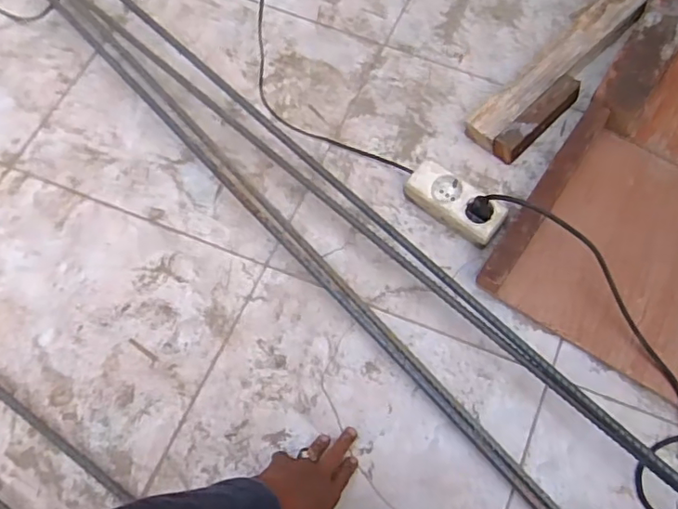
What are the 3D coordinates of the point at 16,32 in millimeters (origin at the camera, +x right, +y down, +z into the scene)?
(-487, -342, 1002)

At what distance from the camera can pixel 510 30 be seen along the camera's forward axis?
2.954 ft

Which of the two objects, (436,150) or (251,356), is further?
(436,150)

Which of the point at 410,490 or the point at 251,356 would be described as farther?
the point at 251,356

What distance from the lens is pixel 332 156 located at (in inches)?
33.27

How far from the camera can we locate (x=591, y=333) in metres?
0.666

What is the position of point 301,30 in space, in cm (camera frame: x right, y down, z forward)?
(-5.2, -35.2, 93.7)

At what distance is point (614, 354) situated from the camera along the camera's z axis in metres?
0.657

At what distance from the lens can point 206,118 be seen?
0.887 metres

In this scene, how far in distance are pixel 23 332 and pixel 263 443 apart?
34.6cm

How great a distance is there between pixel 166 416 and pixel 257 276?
204 mm

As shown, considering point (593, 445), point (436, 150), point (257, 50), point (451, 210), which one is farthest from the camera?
point (257, 50)

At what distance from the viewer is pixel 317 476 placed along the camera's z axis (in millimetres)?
594

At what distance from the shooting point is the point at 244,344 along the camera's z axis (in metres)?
0.752

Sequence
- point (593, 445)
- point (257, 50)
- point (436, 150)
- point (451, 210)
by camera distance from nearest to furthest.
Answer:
point (593, 445) → point (451, 210) → point (436, 150) → point (257, 50)

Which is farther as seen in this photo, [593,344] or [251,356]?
[251,356]

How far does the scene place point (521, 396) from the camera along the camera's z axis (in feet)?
2.216

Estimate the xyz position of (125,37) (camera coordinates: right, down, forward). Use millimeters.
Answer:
(-311, -325, 946)

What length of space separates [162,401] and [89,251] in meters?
0.239

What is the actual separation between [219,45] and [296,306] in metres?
0.451

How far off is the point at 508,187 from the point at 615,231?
0.526 ft

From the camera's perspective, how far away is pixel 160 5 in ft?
3.249

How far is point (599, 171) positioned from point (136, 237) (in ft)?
2.120
